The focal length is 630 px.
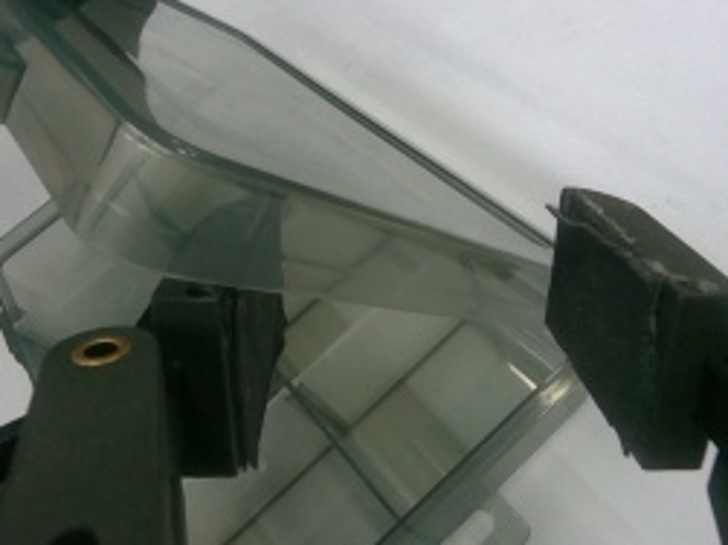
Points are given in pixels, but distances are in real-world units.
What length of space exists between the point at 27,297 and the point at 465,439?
174 mm

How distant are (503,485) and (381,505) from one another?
0.121ft

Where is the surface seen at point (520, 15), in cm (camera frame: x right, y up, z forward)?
(7.2, 11.8, 28.6)

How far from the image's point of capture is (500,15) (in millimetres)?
291

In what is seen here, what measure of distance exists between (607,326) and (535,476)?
0.108 meters

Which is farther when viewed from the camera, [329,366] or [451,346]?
[451,346]

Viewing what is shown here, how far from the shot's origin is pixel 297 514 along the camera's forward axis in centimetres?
19.8

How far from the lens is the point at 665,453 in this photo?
80mm

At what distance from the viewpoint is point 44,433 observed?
0.060 metres

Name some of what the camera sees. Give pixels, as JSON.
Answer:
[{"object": "transparent hinged lid", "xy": [195, 157]}]

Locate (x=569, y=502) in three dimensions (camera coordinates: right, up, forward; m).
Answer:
(0.057, -0.064, 0.176)

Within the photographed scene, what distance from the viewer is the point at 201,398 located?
3.02 inches

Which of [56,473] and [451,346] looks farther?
[451,346]

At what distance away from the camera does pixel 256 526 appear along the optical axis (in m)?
0.200

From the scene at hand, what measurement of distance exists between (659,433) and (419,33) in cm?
26.3

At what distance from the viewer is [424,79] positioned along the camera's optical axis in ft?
0.934

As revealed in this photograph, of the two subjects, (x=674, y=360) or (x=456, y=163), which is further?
(x=456, y=163)

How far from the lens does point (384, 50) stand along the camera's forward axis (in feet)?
1.000
